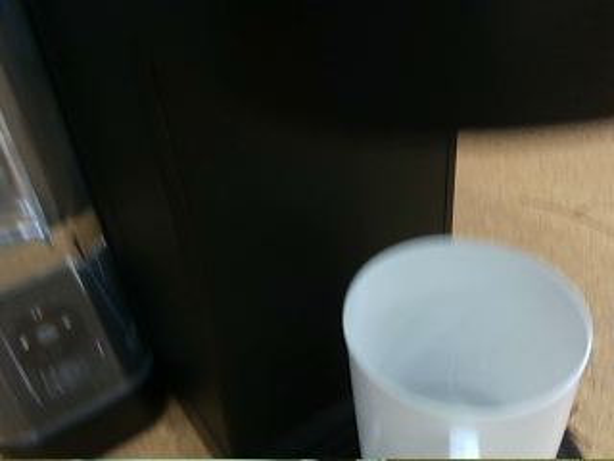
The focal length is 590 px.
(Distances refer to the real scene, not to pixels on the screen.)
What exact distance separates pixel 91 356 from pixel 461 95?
22.8 cm

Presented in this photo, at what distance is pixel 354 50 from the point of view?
8.5 centimetres

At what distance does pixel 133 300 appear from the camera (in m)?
0.268

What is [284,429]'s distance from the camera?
24.3cm

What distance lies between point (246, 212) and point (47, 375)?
13.6 centimetres

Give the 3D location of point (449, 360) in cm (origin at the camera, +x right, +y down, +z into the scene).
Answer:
(5.2, 5.0, 22.8)

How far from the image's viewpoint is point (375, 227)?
219 mm

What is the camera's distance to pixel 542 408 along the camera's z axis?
0.506 feet

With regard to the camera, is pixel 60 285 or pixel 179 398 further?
pixel 179 398

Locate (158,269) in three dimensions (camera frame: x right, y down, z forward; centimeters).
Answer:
(-5.7, 1.4, 21.3)

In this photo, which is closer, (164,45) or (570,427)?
(164,45)

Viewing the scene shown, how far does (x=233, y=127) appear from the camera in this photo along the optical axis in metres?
0.165

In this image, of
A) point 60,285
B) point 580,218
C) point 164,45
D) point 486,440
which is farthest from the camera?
point 580,218

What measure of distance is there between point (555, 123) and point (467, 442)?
0.101 m

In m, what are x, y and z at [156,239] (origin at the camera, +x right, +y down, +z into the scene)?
(-0.054, 0.003, 0.198)

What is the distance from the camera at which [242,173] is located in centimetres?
17.4

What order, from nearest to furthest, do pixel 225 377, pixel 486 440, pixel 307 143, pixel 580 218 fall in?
1. pixel 486 440
2. pixel 307 143
3. pixel 225 377
4. pixel 580 218

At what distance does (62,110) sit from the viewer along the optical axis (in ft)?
0.696

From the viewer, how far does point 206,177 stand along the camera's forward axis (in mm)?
168

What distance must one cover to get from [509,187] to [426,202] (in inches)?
9.22

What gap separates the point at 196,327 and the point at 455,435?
0.310 feet

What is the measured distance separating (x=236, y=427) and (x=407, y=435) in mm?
85

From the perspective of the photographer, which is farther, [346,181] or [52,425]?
[52,425]
